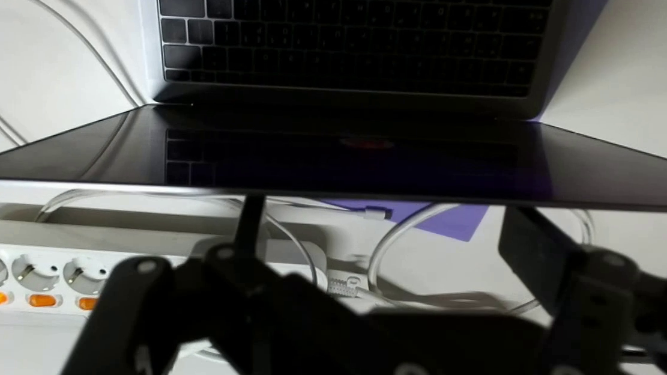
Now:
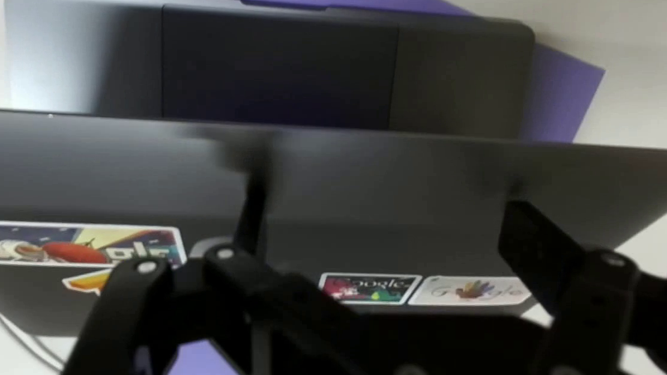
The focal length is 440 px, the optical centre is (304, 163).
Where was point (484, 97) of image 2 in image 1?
out of view
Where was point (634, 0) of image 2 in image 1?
out of view
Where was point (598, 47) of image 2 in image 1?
out of view
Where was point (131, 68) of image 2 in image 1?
out of view
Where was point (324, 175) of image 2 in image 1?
out of view
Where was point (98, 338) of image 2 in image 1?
on the gripper
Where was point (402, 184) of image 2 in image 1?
out of view
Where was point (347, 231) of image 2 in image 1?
out of view
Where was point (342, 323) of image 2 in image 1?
on the gripper
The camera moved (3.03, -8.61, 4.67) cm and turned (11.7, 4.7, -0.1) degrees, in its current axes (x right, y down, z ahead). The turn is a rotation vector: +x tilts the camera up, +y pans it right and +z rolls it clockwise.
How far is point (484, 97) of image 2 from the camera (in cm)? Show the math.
Match in image 1: out of view, so can't triangulate
Depth ≈ 27.3 cm
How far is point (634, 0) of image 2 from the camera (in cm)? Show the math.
Match in image 1: out of view, so can't triangulate
Depth ≈ 27.5 cm
